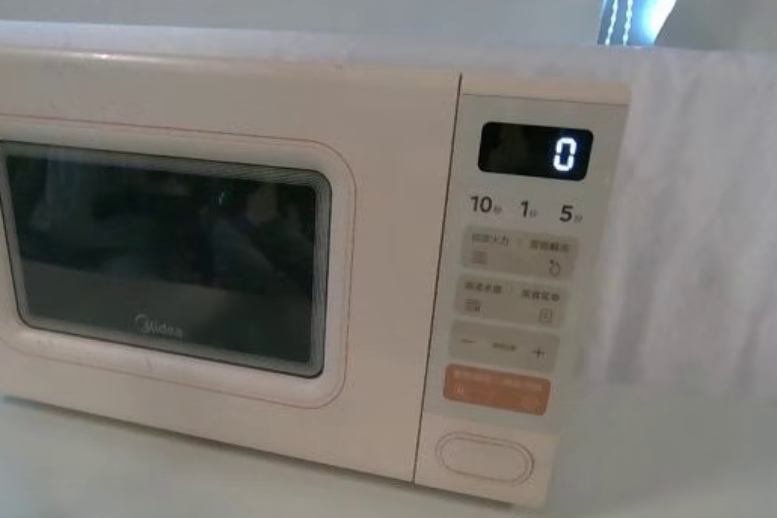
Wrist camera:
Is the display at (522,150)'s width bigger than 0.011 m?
Yes.

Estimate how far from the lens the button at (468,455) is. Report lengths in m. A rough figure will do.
0.36 m.

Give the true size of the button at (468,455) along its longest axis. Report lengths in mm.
57 mm.

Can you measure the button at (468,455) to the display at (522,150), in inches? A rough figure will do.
7 in.

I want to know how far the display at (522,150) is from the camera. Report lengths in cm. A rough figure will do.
29 cm.

